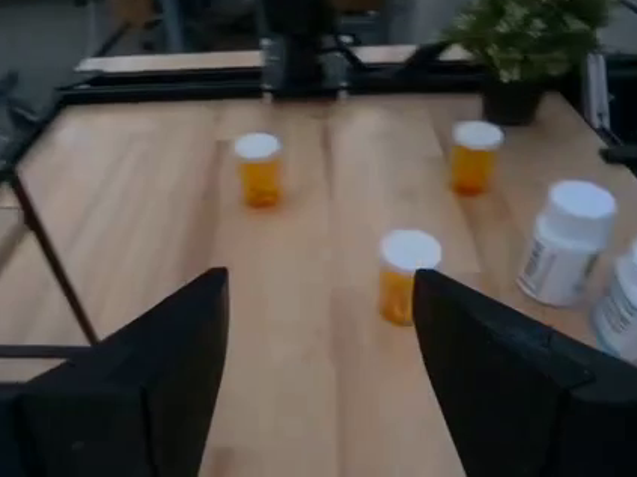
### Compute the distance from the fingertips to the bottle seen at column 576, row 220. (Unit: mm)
About 310 mm straight-line.

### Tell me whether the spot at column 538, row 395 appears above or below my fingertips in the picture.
In the picture, the spot at column 538, row 395 is below the fingertips.

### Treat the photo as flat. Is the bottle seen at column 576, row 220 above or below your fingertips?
In the photo, the bottle seen at column 576, row 220 is above the fingertips.

